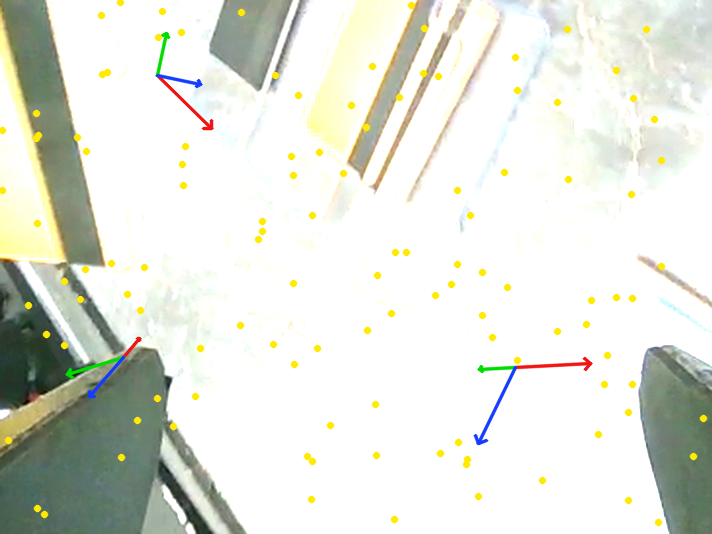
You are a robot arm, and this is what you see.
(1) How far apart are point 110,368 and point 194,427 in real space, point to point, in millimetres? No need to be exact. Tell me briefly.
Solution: roughly 347 mm
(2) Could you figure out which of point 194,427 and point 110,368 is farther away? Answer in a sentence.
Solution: I think point 194,427.
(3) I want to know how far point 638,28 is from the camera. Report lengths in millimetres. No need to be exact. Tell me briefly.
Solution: Roughly 274 mm from the viewpoint.
